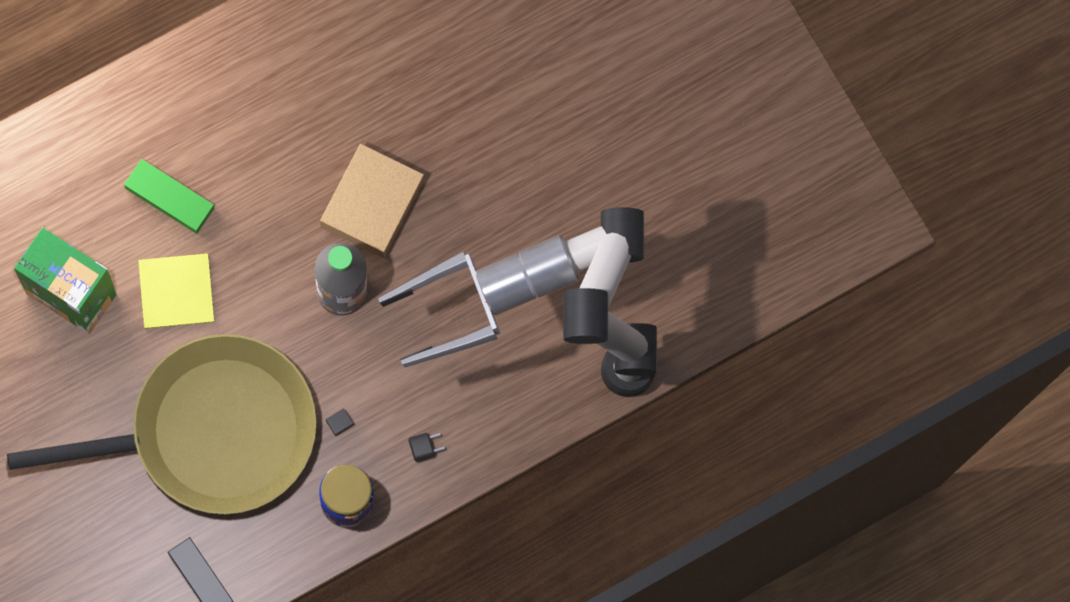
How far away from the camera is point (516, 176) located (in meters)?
4.620

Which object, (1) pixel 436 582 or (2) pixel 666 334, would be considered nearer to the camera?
(2) pixel 666 334

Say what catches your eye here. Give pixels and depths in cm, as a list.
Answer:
- block (169, 196): 456.7 cm
- pan (212, 425): 452.8 cm

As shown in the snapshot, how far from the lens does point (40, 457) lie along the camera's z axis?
14.584ft

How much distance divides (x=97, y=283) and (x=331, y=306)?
1.052 feet

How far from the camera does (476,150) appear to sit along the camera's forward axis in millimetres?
4624

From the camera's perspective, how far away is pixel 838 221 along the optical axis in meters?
4.627

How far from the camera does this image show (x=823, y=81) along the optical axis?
15.309 feet

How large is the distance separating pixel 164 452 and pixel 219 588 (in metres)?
0.200

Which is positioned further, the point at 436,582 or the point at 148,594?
the point at 436,582

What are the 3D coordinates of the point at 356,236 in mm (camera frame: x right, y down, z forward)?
(-238, -86, 4551)

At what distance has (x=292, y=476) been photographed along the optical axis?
14.711 ft

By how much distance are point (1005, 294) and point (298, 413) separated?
4.668 feet

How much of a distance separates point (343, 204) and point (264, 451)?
346 millimetres

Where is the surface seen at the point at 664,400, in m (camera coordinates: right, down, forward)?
(0.204, 0.157, 5.397)

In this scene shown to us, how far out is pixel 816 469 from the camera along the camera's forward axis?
17.668 feet

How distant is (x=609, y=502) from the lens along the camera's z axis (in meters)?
5.360
